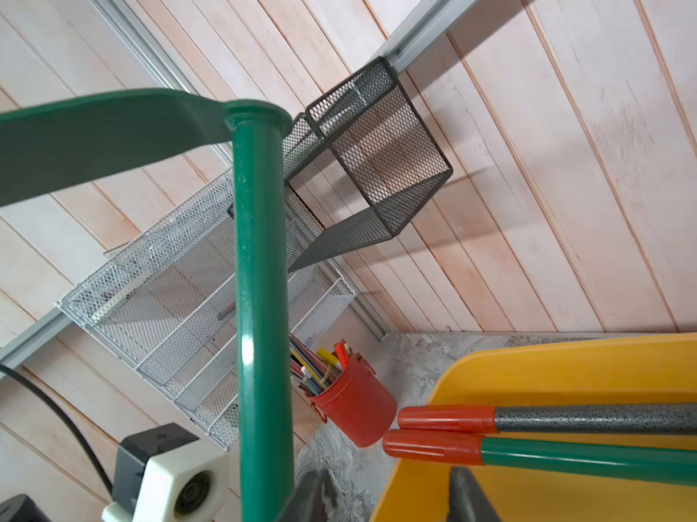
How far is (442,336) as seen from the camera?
68.4 cm

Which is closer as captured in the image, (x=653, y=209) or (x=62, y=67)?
(x=653, y=209)

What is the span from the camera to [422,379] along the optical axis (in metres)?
0.622

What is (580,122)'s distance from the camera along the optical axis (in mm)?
346

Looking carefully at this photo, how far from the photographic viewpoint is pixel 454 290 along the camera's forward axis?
0.653 m

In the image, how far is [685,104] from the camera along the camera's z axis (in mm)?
279

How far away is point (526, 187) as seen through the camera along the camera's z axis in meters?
0.434

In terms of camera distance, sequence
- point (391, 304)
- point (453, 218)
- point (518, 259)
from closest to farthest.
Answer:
1. point (518, 259)
2. point (453, 218)
3. point (391, 304)

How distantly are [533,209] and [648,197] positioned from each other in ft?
0.401

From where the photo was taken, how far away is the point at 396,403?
0.616 meters

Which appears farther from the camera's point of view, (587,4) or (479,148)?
(479,148)

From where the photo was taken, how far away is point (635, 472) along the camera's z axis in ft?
0.827

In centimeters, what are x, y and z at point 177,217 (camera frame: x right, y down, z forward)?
(-25.4, -6.0, 61.2)

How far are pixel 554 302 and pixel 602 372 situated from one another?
0.177m

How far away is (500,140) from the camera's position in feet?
1.381

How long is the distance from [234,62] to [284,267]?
23.07 inches

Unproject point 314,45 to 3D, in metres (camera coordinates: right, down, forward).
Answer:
(-0.040, -0.256, 0.504)

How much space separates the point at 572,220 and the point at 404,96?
0.229 m

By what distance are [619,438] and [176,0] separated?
2.623ft

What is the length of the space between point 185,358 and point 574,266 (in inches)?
22.61

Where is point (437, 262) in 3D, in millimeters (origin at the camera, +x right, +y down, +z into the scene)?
(154, 3, 643)

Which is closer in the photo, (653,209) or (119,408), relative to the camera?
(653,209)

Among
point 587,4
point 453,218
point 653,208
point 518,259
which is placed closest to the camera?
point 587,4
